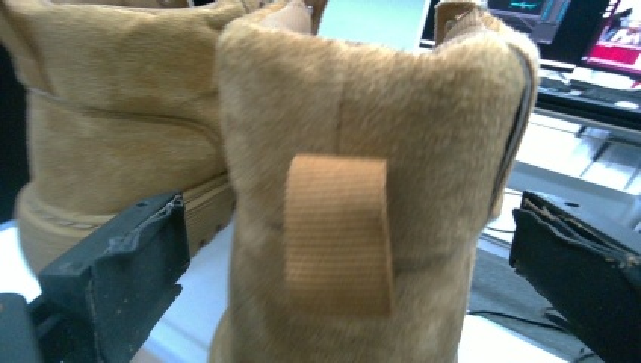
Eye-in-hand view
Question: From the camera's viewpoint, is the spot at pixel (638, 112) closer in than the spot at pixel (133, 65)?
Answer: nope

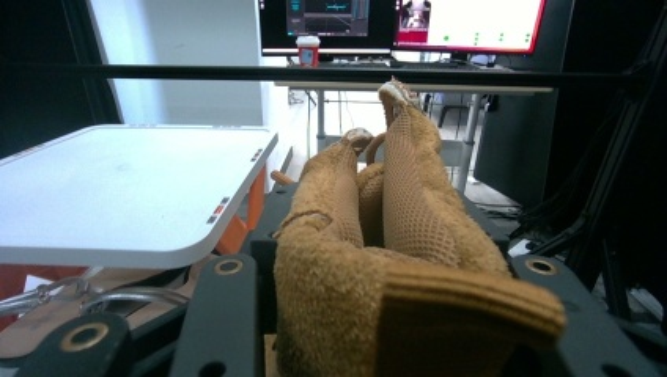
Question: From the camera's viewpoint, is the spot at pixel (137, 168) closer in than the spot at pixel (265, 87)?
Answer: yep

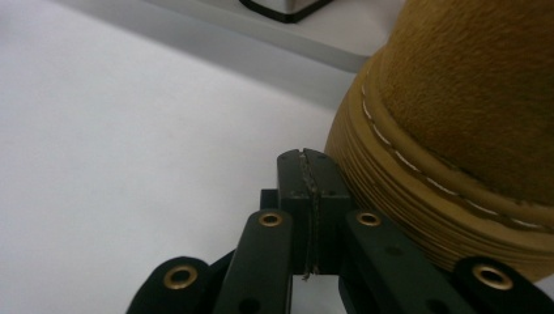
Question: From the camera's viewpoint, is the spot at pixel (65, 38) closer in than the spot at pixel (446, 55)?
Answer: nope

